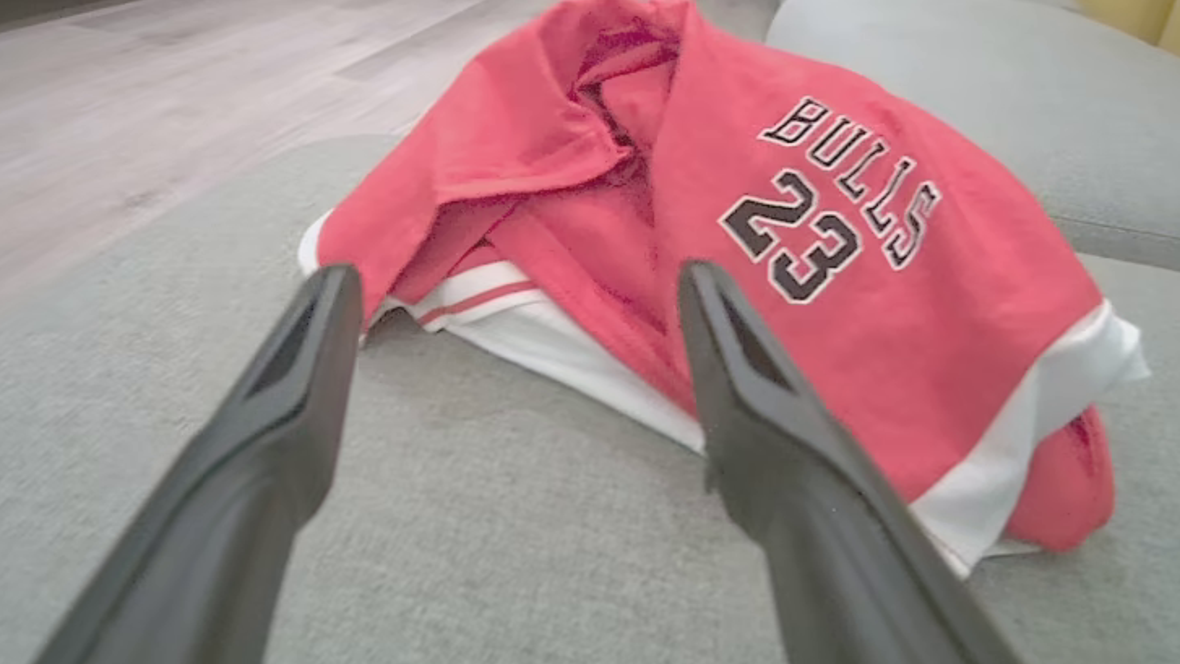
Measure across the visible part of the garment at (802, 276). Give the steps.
True size ~ 22.0 cm
Edge pixels: (424, 117), (1090, 397)
Apparent size = sqrt((1090 - 424)**2 + (397 - 117)**2) = 722 px
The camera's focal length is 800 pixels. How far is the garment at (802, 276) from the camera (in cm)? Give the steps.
Distance from the camera = focal length * true size / apparent size = 800 * 22.0 / 722 = 24.4 cm
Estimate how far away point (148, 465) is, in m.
0.24
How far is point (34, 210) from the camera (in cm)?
112.5
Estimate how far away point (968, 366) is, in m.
0.21
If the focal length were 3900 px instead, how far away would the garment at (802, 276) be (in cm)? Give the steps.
Distance from the camera = focal length * true size / apparent size = 3900 * 22.0 / 722 = 118.8 cm
